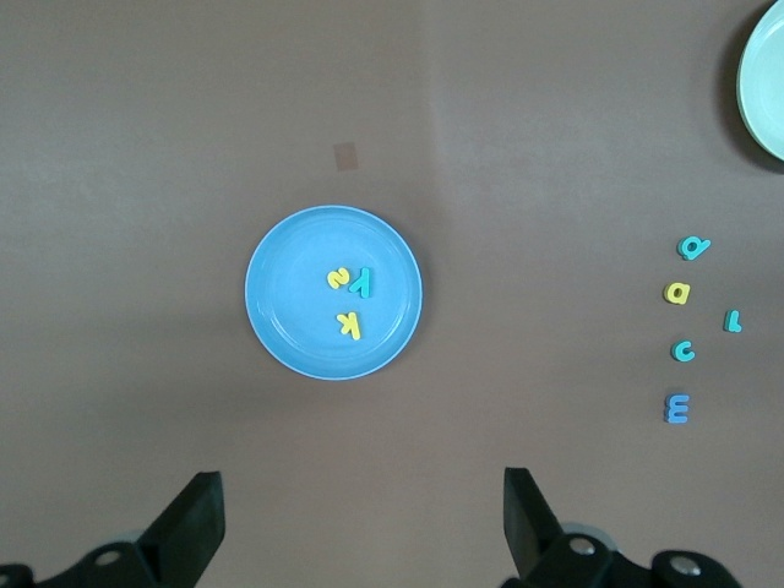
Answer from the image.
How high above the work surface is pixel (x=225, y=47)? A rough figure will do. 0 cm
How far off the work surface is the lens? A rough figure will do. 55 cm
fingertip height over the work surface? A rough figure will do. 40 cm
